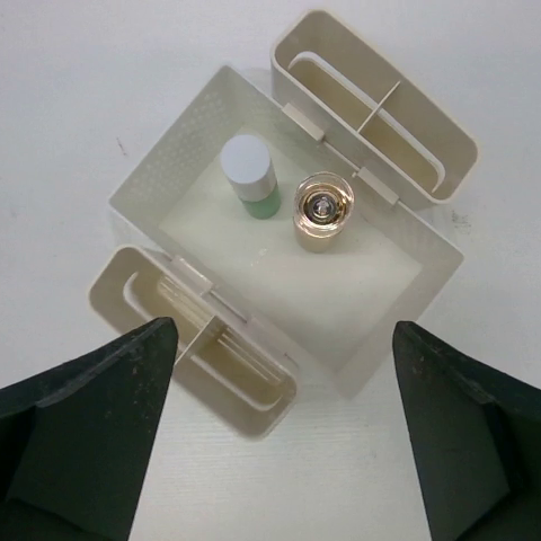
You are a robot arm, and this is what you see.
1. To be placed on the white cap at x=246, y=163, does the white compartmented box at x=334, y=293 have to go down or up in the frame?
up
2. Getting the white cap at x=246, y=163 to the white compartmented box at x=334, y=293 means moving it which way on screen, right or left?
right
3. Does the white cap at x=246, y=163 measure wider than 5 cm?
no
